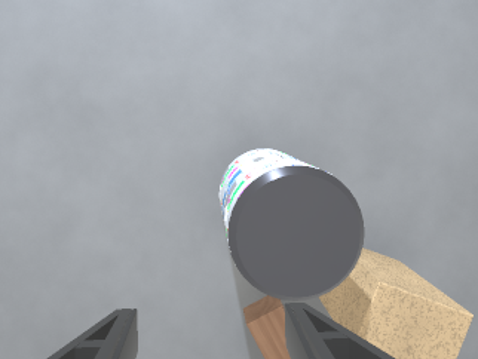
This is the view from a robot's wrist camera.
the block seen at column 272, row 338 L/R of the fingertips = right
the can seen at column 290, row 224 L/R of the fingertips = right
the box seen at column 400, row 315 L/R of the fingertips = right
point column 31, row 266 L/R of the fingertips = left
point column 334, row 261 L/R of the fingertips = right
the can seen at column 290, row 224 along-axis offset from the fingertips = 86 mm
